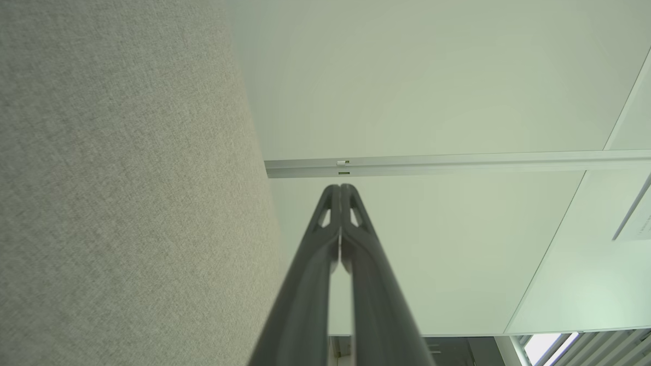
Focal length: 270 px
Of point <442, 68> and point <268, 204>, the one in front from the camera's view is point <268, 204>.
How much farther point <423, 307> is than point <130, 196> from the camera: 94.8 centimetres.
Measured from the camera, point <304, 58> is 63.6 centimetres away.
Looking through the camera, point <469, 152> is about 71.9 centimetres away.
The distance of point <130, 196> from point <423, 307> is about 121.0 centimetres.
